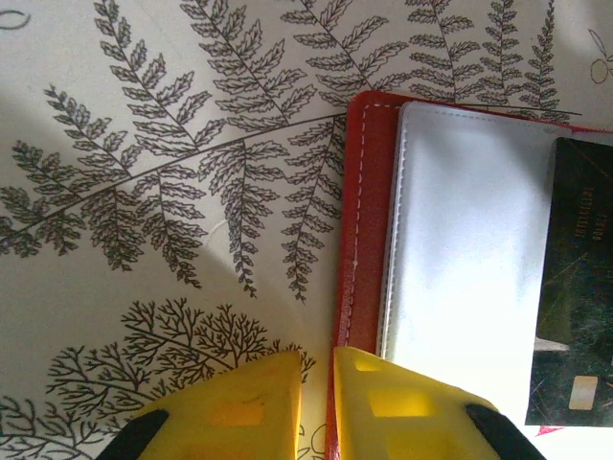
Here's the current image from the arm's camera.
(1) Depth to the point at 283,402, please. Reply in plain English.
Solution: The camera is separated from the point at 283,402 by 0.066 metres.
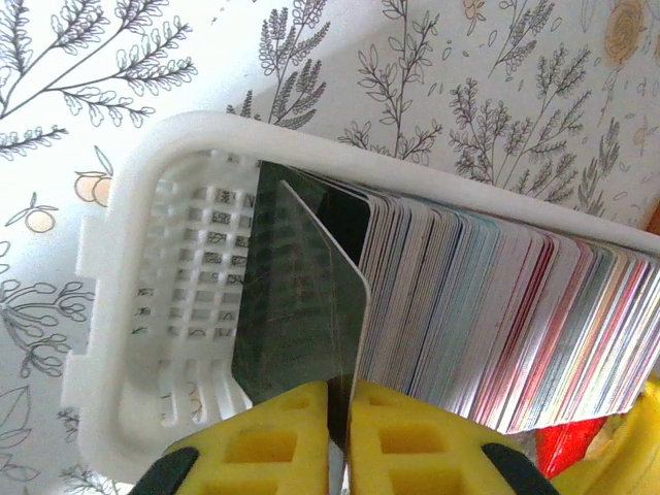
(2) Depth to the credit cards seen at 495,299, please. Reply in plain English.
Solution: The camera is separated from the credit cards seen at 495,299 by 0.130 metres.
